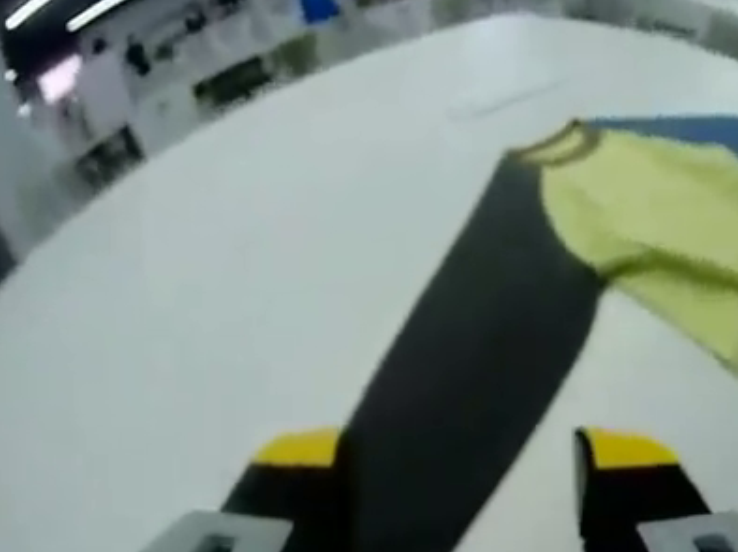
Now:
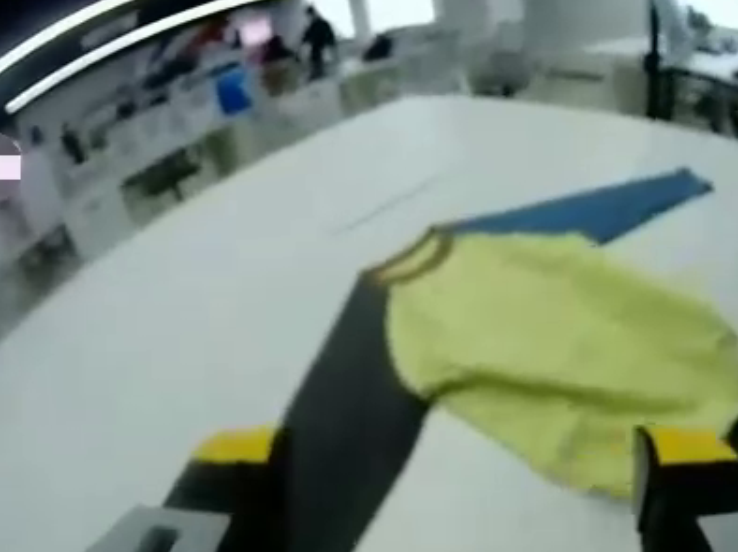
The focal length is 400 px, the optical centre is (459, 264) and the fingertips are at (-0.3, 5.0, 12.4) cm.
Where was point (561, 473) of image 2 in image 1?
out of view
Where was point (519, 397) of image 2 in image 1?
[694, 288]
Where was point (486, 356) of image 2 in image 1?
[661, 240]
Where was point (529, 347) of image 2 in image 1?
[698, 239]
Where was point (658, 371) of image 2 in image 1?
out of view
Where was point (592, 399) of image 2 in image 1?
out of view
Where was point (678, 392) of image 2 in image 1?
out of view
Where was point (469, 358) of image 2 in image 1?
[644, 239]
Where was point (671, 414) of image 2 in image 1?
out of view
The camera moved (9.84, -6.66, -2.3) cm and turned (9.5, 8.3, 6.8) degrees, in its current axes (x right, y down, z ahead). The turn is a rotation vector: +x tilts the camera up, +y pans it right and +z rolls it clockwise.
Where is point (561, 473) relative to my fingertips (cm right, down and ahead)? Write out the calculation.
Match in image 1: out of view, so can't triangulate
Estimated depth ~ 25.8 cm
Right of the camera ~ 7.5 cm
Down from the camera ~ 15.4 cm
Offset = (right, down, depth) - fingertips = (7.5, 15.4, 25.8) - (-0.3, 5.0, 12.4) = (7.8, 10.4, 13.4) cm
If I closed now, would that point be between the fingertips? no
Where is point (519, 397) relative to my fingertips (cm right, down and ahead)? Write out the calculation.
Match in image 1: (694, 288)
Lens distortion: too large to triangulate
Estimated depth ~ 31.6 cm
Right of the camera ~ 5.0 cm
Down from the camera ~ 11.1 cm
Offset = (right, down, depth) - fingertips = (5.0, 11.1, 31.6) - (-0.3, 5.0, 12.4) = (5.3, 6.1, 19.2) cm
If I closed now, would that point be between the fingertips? no
